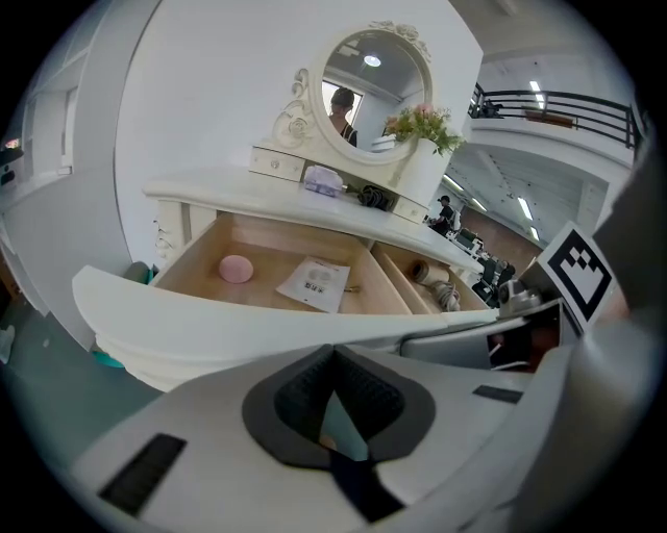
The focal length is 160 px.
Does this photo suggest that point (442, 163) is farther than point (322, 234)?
Yes

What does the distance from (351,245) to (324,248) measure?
0.065 meters

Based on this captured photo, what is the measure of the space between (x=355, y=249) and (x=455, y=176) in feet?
17.108

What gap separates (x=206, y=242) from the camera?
203mm

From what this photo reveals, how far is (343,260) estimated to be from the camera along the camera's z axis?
15.13 inches

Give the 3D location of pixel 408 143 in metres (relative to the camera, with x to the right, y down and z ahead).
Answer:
(0.319, -0.505, 0.528)

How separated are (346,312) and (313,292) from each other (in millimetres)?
69

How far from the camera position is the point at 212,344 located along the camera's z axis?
85 millimetres

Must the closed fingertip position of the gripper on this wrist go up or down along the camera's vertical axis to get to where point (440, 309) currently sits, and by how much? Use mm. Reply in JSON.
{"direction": "down", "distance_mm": 73}

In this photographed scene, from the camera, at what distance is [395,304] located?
219mm

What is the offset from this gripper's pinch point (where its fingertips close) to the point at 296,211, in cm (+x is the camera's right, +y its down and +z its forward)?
(-6.4, -13.5, 13.0)

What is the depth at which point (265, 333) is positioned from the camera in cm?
10.3

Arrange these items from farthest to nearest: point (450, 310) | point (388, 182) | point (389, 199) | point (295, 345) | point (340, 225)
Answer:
point (388, 182)
point (389, 199)
point (450, 310)
point (340, 225)
point (295, 345)

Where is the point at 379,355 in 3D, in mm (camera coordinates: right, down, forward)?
(30, 58, 88)

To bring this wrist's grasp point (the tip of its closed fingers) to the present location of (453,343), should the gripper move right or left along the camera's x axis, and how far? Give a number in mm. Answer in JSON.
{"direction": "right", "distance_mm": 83}

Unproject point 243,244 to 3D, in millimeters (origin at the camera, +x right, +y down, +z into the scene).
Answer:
(-193, -41, 315)

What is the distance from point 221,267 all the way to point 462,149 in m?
4.368

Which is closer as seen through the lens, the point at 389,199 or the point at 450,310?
the point at 450,310

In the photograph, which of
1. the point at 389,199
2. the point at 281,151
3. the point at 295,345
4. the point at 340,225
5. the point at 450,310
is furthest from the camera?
the point at 389,199

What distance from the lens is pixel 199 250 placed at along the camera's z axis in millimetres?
184

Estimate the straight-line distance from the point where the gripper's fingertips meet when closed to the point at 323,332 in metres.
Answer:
0.016

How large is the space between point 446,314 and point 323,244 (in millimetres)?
277

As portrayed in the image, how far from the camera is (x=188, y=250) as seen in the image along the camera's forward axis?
0.155 m

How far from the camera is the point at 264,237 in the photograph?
12.77 inches

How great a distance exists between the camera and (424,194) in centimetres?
72.5

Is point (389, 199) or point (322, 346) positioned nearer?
point (322, 346)

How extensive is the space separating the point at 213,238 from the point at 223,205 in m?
0.062
